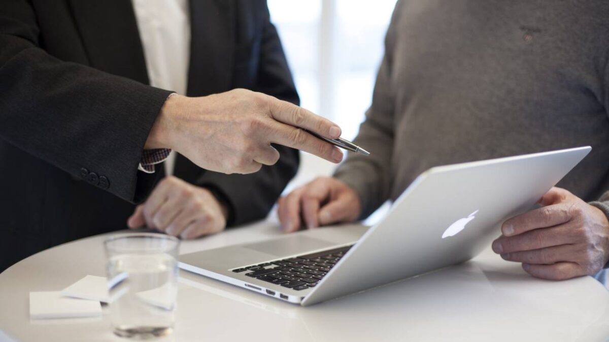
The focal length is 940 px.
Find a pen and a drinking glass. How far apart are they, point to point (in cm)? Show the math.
Pen: at (342, 144), depth ~ 94.8 cm
Drinking glass: at (142, 284), depth ~ 79.1 cm
Difference in the image plane ~ 21.4 cm
Depth difference = 94.8 - 79.1 = 15.7 cm
Total distance = sqrt(difference in the image plane**2 + depth difference**2) = sqrt(21.4**2 + 15.7**2) = 26.5 cm
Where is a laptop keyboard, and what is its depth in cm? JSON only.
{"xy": [297, 269], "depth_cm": 97.6}
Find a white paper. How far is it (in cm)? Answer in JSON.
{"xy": [61, 306], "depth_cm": 85.5}
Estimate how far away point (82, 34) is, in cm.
125.8
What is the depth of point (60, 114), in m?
1.064
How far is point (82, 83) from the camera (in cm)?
106.1
